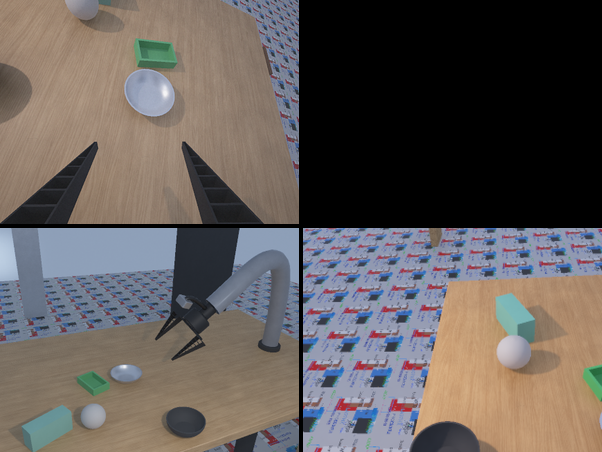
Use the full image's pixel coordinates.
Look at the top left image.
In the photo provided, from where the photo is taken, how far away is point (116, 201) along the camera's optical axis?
0.231 metres

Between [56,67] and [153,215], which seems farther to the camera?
[56,67]

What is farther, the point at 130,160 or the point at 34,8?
the point at 34,8

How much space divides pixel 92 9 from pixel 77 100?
19.8cm

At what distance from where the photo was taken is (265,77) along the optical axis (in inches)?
19.14

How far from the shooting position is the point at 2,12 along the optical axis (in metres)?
0.281

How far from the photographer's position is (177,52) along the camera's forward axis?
395mm

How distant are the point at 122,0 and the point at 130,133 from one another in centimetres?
37.2

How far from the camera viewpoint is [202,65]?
409 millimetres

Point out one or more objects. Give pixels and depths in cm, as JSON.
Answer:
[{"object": "bowl", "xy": [149, 92], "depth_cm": 31.7}, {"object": "tray", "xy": [155, 53], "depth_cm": 36.4}, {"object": "ball", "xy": [83, 8], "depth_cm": 29.2}]

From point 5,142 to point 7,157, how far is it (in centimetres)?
2.2

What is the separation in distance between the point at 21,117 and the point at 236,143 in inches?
17.14

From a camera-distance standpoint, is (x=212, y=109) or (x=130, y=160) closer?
(x=130, y=160)

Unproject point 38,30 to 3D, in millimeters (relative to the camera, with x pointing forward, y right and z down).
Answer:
(291, -224, -165)

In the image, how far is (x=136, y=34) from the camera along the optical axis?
0.371 metres

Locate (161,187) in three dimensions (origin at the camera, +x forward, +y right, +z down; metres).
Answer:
(0.260, 0.022, 0.135)

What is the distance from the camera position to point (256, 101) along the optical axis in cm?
42.8

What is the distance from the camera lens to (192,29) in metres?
0.451
